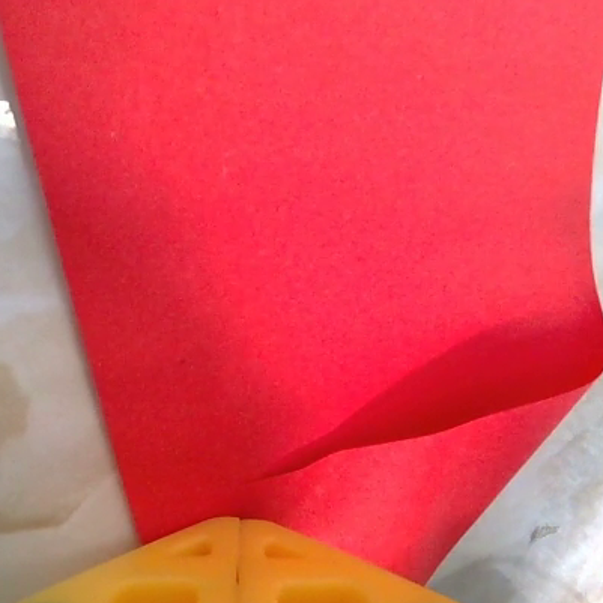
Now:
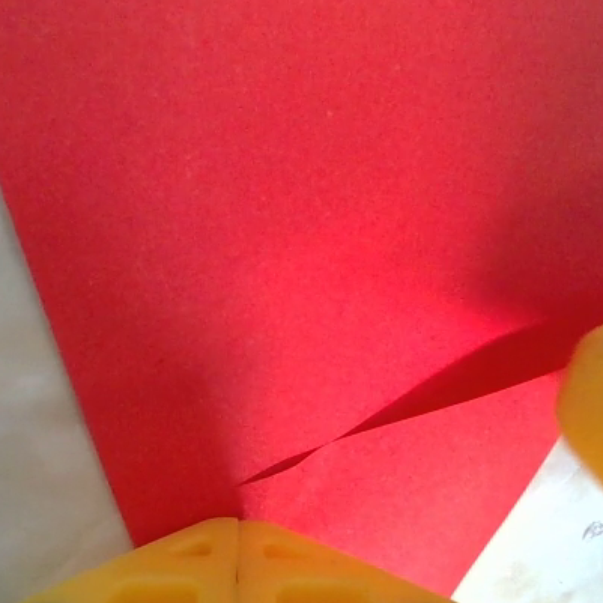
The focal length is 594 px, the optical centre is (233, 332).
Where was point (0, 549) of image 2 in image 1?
[58, 439]
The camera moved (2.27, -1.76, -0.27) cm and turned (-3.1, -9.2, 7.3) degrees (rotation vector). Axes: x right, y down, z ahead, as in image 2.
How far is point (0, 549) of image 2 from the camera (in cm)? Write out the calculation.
In image 1: (58, 439)
Lens distortion: small
With the camera's turn undone = (58, 439) rotated by (3.1, 9.2, -7.3) degrees = (171, 418)
Disparity in x = 171 − 0 = 171 px
Pixels from centre = 171 − 233 = -62 px
Depth = (focal length × move right − pixels from centre × move ahead) / disparity = (594 × 2.27 − (-62) × (-0.27)) / 171 = (1348.38 − 16.74) / 171 = 1331.64 / 171 = 7.8 cm
